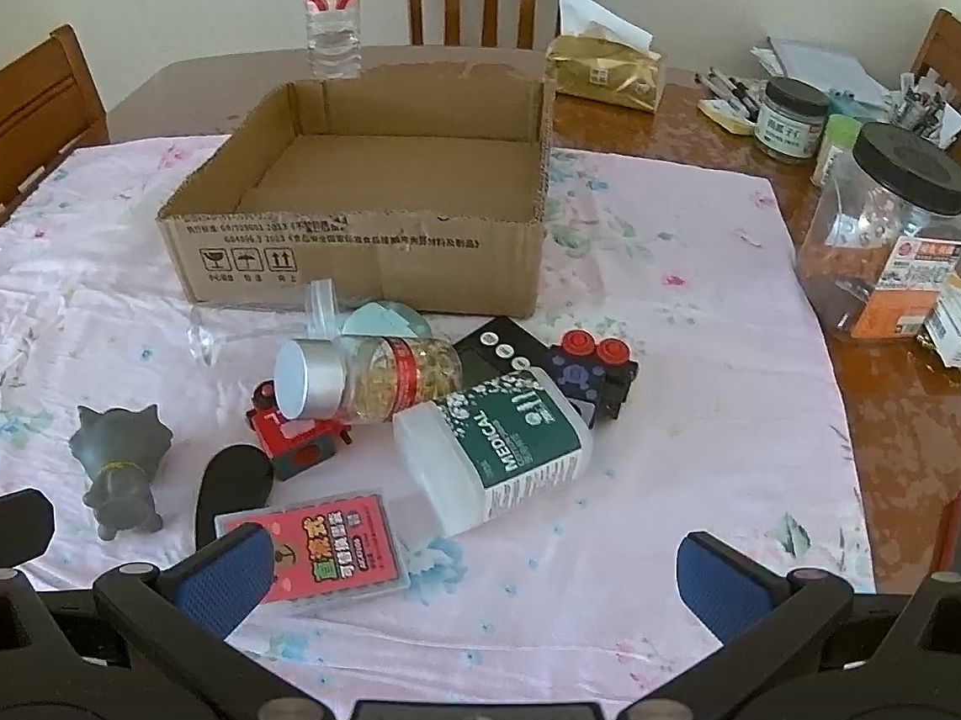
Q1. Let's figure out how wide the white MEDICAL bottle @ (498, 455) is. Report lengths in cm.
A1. 6.1cm

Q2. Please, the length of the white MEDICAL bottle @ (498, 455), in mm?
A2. 86mm

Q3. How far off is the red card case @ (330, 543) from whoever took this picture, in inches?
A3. 11.3in

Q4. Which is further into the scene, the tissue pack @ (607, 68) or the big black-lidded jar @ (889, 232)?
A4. The tissue pack

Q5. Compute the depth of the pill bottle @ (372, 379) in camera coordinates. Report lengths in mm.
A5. 300mm

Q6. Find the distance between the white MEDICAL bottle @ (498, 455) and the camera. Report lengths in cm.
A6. 29.0cm

